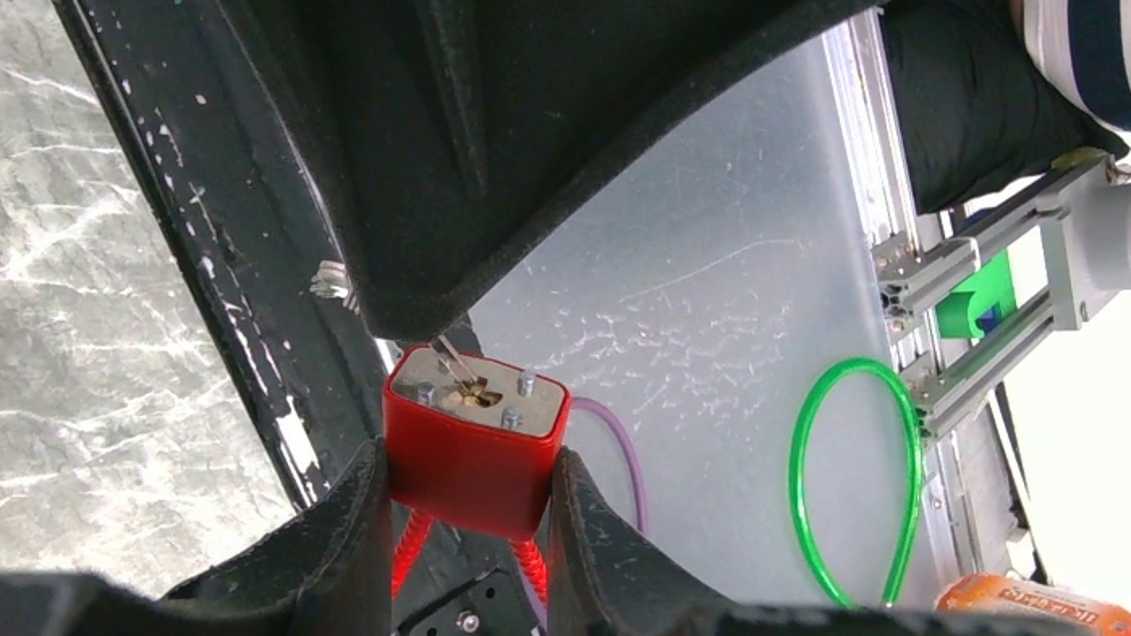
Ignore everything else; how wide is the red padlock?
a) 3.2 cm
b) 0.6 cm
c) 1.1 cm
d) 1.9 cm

a) 3.2 cm

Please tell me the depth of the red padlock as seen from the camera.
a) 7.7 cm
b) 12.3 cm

b) 12.3 cm

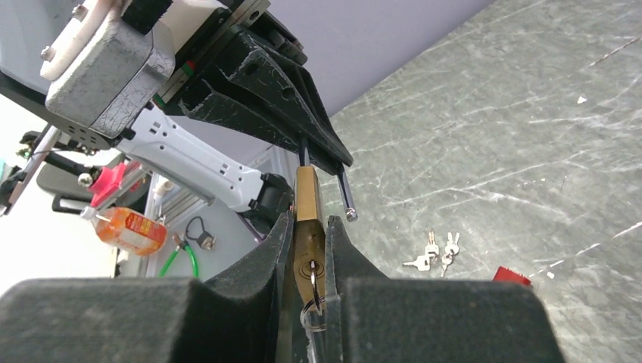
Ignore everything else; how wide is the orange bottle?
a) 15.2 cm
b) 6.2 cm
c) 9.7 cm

c) 9.7 cm

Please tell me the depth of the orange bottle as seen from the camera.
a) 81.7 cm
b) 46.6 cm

a) 81.7 cm

